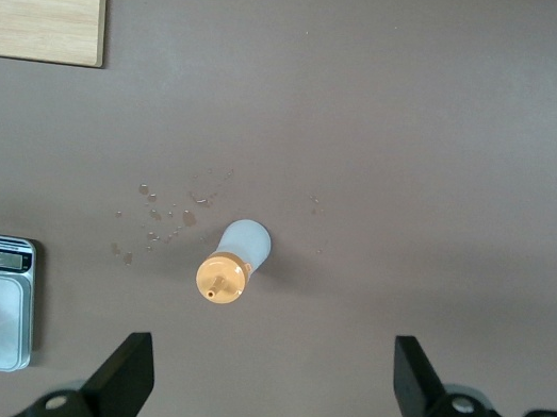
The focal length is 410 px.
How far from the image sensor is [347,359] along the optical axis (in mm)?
620

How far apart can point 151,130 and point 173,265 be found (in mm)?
199

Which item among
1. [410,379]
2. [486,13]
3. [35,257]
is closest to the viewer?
[410,379]

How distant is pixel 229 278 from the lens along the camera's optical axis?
1.454ft

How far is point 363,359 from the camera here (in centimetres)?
61.7

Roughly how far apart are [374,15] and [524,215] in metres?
0.347

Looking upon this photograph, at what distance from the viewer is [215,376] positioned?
64.6 centimetres

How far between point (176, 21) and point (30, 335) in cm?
50.7

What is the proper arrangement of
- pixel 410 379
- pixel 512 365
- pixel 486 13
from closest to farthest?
pixel 410 379 < pixel 486 13 < pixel 512 365

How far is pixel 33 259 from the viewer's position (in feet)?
2.033

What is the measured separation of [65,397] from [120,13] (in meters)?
0.573

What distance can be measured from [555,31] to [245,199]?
47.6 cm

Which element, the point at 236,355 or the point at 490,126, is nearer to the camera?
the point at 490,126

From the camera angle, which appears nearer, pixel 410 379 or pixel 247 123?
pixel 410 379

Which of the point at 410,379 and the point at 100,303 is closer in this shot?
the point at 410,379

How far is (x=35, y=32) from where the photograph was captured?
1.877 feet

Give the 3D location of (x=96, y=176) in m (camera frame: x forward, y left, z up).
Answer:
(0.609, 0.262, 0.048)

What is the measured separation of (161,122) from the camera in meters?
0.586

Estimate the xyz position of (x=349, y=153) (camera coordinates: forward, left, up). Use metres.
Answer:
(0.568, -0.100, 0.077)

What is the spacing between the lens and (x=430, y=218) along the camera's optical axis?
1.875ft

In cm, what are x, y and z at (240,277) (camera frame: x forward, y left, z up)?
(44.3, 4.0, -7.2)

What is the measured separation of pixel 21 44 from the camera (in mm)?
578

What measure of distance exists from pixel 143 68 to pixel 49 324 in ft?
1.364
